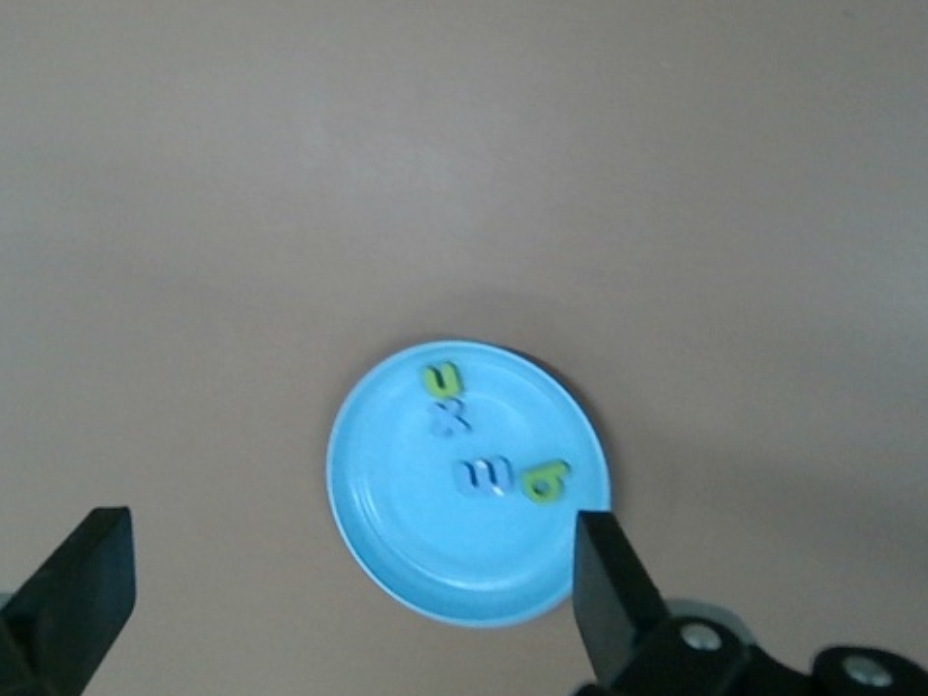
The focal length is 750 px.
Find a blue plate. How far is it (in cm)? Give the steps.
Pixel: (464, 463)
Opposite edges: (408, 604), (520, 358)
Apparent span = sqrt((520 - 408)^2 + (604 - 358)^2) = 270 px
True span ≈ 19.7 cm
Depth = focal length * true span / apparent span = 750 * 19.7 / 270 = 54.7 cm
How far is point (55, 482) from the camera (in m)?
0.655
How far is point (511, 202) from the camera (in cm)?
53.0
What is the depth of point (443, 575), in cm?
54.2
